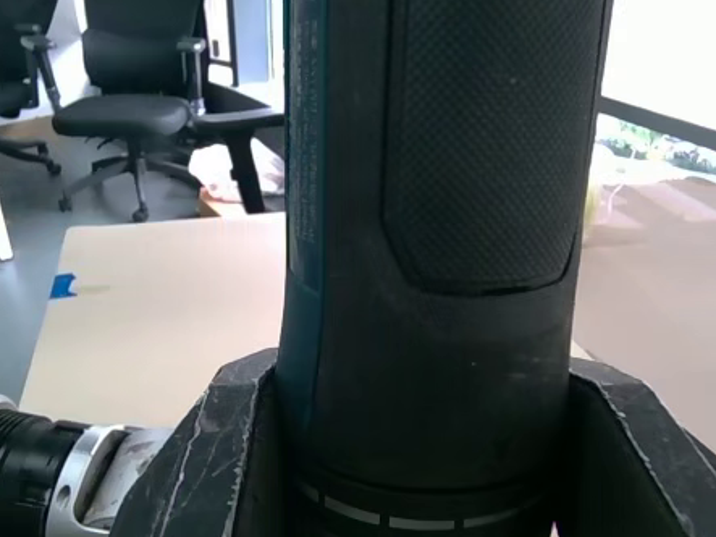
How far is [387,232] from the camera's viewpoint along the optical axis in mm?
66

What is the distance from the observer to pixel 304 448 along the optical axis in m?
0.077

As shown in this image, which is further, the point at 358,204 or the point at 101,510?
the point at 101,510

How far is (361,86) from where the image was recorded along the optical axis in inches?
2.49

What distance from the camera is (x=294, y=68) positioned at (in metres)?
0.068

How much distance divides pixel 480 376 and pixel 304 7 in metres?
0.043

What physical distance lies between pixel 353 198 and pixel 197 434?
0.100ft

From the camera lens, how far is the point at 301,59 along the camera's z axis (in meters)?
0.067

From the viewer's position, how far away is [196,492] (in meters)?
0.061

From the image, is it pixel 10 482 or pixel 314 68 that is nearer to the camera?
pixel 314 68

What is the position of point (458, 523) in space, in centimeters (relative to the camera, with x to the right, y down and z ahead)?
(1.2, 3.1, 7.5)

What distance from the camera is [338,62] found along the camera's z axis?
0.207 ft

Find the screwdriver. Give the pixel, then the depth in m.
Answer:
(450,156), 0.064 m

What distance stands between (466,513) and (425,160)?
0.139ft

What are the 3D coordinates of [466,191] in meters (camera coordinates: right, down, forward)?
(0.011, -0.008, 0.065)

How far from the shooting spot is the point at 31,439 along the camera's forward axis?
248 mm

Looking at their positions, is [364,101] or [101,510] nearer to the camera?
[364,101]
